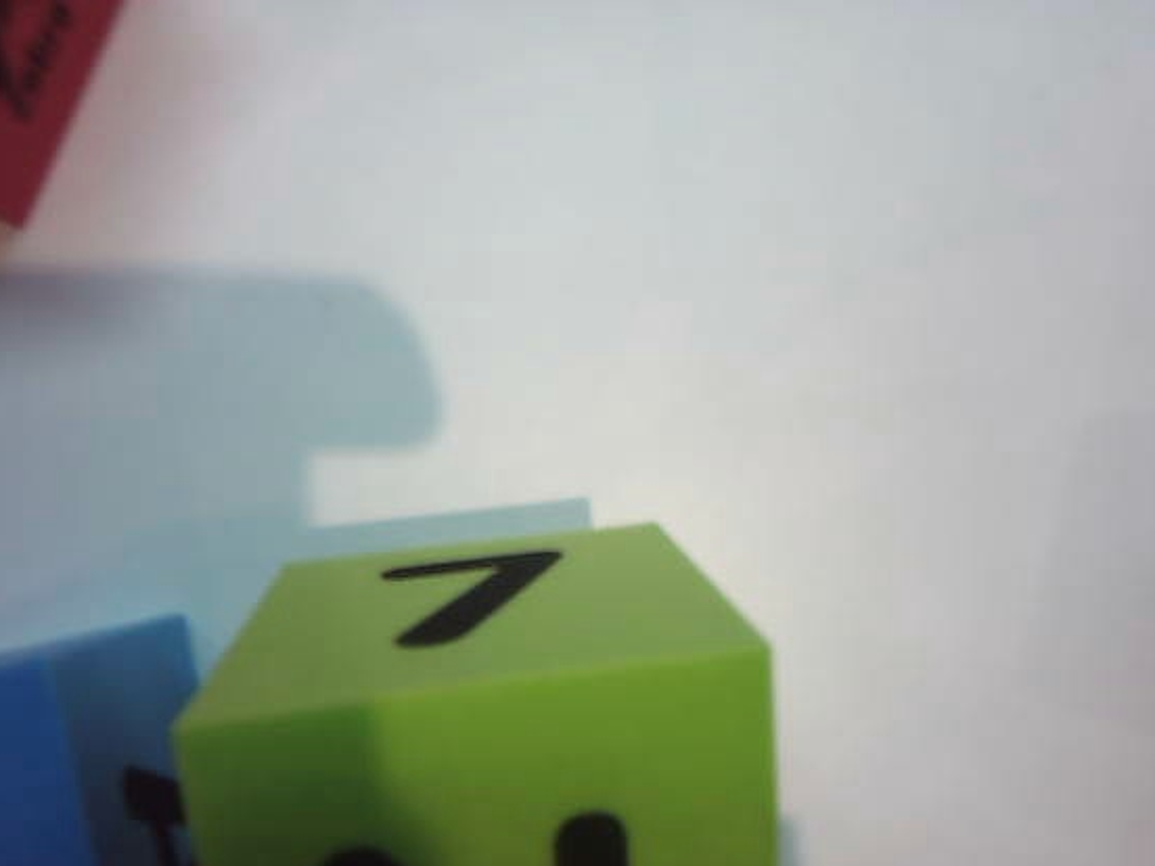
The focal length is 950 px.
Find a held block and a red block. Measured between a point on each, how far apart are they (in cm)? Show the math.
Held block: at (478, 777), depth ≈ 7.1 cm
Red block: at (7, 86), depth ≈ 12.7 cm
Gap in the image plane ≈ 10.4 cm
Depth gap = 12.7 - 7.1 = 5.6 cm
Straight-line distance = √(gap in the image plane² + depth gap²) = √(10.4² + 5.6²) = 11.8 cm
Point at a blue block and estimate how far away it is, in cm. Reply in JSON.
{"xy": [28, 818], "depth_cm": 9.8}
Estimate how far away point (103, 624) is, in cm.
14.6
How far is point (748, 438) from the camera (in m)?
0.16
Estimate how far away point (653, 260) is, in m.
0.16
